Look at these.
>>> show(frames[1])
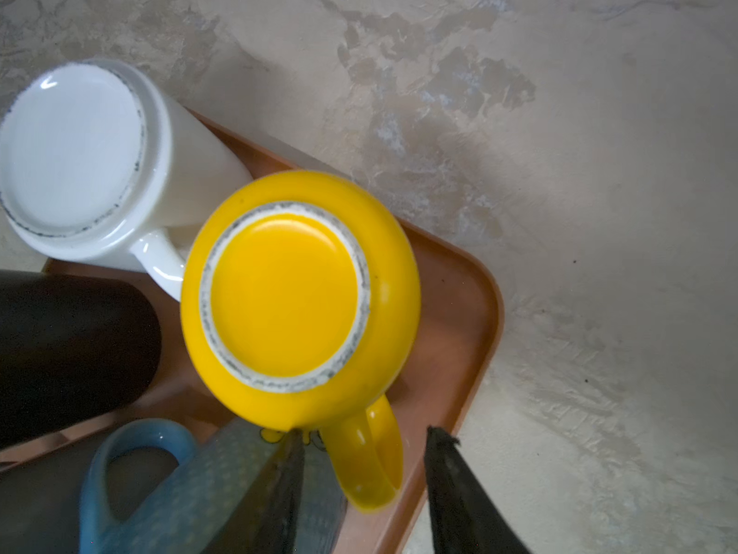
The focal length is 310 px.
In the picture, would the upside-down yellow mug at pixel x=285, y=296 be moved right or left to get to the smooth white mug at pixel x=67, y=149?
left
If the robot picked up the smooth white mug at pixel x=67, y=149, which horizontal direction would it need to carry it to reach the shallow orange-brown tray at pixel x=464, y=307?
right
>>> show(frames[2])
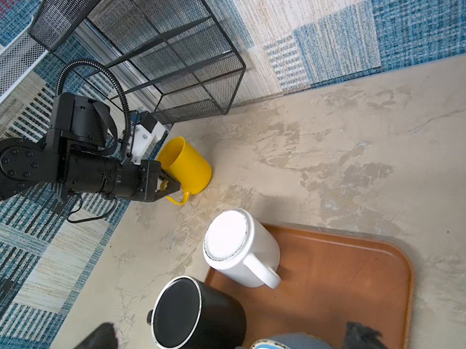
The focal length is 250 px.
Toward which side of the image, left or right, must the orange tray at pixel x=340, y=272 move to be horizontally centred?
left
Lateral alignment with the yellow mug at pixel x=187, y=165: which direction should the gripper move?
left
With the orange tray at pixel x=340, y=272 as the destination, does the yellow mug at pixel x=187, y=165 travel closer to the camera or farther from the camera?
closer
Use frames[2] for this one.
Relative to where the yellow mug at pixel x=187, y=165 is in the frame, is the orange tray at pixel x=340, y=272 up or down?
down
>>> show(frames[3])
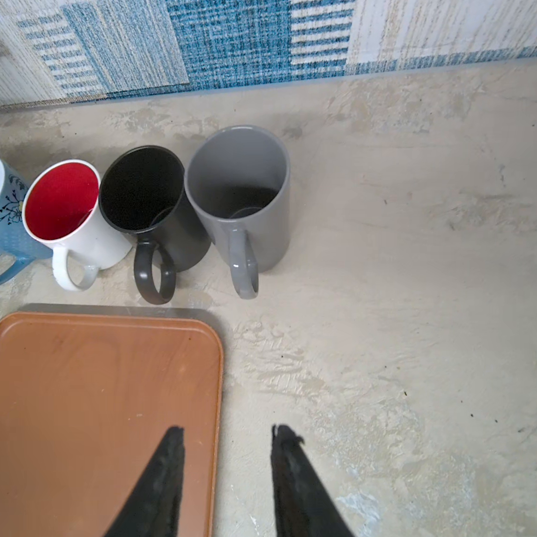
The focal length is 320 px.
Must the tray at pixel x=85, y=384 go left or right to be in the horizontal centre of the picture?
right
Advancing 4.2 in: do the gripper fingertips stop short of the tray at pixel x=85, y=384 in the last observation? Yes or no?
Yes.
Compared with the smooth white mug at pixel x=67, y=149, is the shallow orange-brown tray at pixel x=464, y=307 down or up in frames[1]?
down
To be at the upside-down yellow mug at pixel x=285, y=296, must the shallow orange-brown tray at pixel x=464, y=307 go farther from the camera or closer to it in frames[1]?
closer
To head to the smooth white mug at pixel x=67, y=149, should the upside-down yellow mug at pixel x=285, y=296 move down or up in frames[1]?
up
